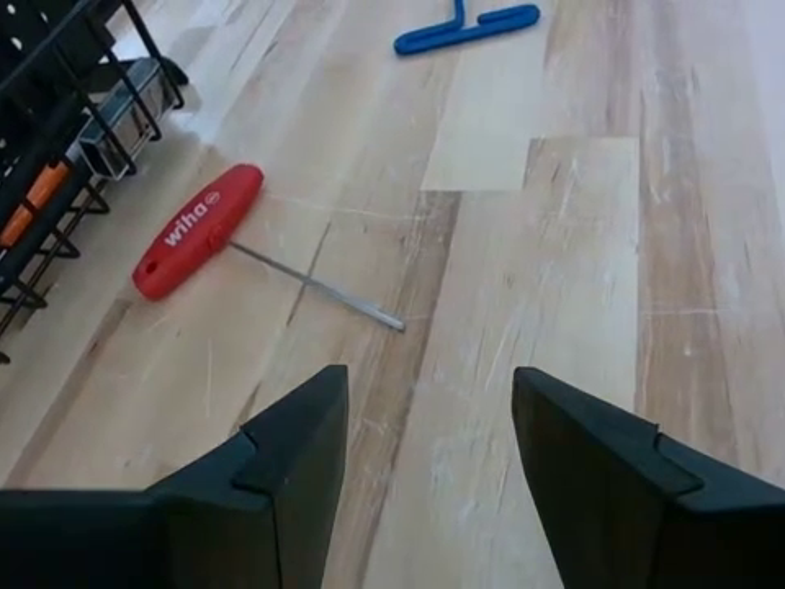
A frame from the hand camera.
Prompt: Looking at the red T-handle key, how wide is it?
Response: About 2.6 centimetres.

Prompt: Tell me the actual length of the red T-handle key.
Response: About 7.7 centimetres.

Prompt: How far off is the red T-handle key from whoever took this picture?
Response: I'd say 23.4 centimetres.

